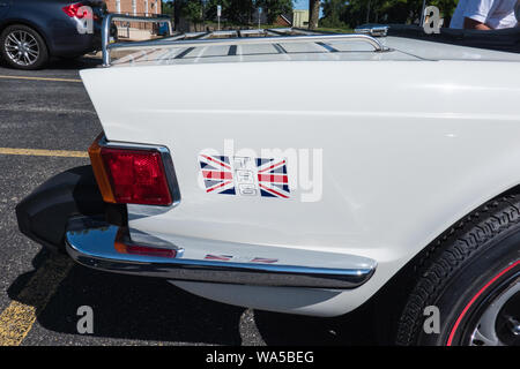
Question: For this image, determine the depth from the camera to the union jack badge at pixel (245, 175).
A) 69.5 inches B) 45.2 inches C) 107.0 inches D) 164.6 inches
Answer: B) 45.2 inches

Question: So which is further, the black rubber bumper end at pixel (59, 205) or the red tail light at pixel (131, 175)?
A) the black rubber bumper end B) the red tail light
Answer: A) the black rubber bumper end

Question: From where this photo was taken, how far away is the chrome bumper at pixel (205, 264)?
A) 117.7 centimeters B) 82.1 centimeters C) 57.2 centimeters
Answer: A) 117.7 centimeters

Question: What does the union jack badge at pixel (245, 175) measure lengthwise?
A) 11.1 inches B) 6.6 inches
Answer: B) 6.6 inches

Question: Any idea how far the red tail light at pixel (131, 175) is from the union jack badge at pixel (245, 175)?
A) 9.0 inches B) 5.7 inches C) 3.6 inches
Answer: A) 9.0 inches

